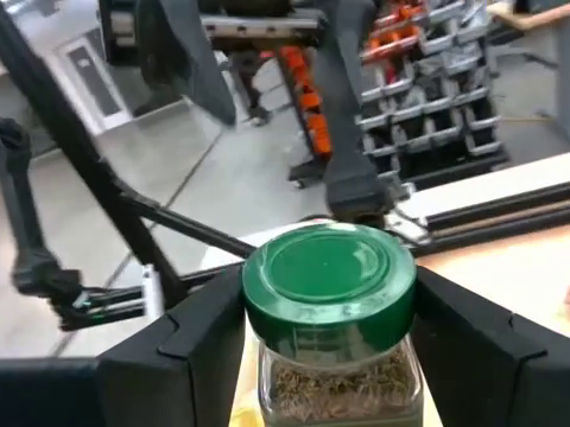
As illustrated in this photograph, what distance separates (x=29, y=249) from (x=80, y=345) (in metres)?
1.77

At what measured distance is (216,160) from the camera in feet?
13.08

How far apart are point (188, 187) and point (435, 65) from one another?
7.975 feet

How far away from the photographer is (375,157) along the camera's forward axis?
2.15 m

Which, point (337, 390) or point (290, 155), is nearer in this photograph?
point (337, 390)

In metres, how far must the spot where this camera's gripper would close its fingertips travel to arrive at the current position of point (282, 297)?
0.02

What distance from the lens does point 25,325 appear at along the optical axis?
8.528 ft

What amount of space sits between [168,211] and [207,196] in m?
2.74

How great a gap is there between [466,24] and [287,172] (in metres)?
1.64

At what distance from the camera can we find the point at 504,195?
61.5 centimetres

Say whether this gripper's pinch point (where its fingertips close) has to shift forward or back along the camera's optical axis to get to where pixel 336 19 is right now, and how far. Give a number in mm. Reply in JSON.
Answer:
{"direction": "forward", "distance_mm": 133}

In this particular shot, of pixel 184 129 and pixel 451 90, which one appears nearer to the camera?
pixel 451 90

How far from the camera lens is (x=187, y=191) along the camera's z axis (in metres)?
3.55

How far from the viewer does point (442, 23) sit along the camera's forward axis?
1811 mm

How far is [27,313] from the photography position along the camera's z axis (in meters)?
2.73

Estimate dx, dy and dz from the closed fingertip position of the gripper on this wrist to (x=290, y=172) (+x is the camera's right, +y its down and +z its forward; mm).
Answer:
(29, -329, 2802)

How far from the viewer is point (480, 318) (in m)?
0.07

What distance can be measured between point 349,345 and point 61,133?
1.888ft

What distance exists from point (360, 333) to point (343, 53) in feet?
0.66

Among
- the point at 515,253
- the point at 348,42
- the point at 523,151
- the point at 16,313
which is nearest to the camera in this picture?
the point at 348,42

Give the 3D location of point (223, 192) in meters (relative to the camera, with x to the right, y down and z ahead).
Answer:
(-0.511, -0.174, 3.215)

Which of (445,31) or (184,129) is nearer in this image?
(445,31)

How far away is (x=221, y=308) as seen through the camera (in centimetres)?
7.7

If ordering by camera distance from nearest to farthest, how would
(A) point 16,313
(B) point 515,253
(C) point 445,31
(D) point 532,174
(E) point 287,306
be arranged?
(E) point 287,306, (B) point 515,253, (D) point 532,174, (C) point 445,31, (A) point 16,313

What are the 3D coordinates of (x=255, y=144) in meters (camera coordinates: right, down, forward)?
(-0.300, -0.715, 3.960)

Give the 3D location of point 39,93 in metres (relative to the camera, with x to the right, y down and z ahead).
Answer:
(-0.326, -0.160, 0.508)

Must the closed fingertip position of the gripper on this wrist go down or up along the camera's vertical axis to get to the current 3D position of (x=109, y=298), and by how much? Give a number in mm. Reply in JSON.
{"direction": "down", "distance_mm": 154}
